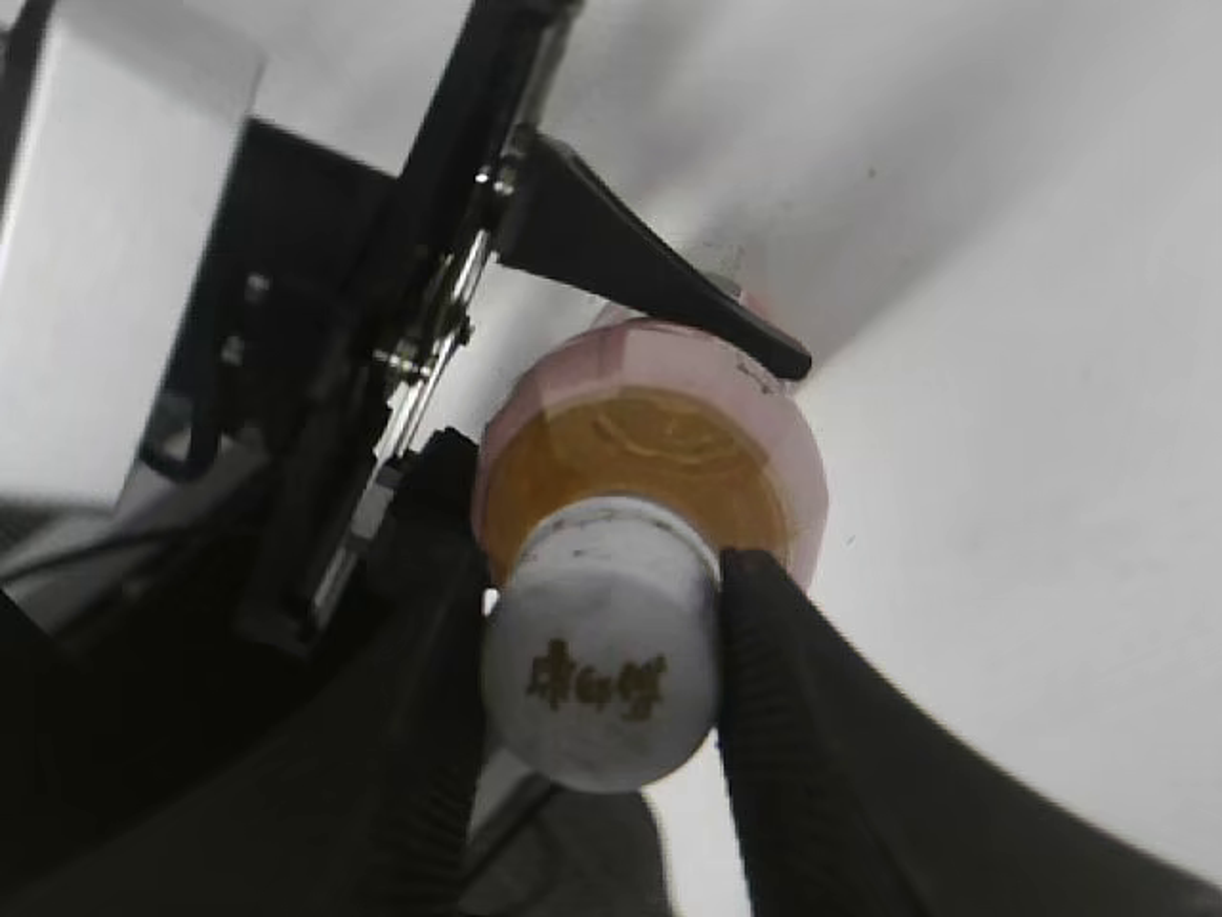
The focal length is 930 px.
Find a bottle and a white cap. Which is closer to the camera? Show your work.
Bottle: at (646, 449), depth ≈ 13.5 cm
White cap: at (600, 644), depth ≈ 9.9 cm
Compare the depths: 9.9 < 13.5
Closer to the camera: white cap
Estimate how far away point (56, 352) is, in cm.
11.1
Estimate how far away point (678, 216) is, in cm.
31.1
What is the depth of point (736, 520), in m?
0.133
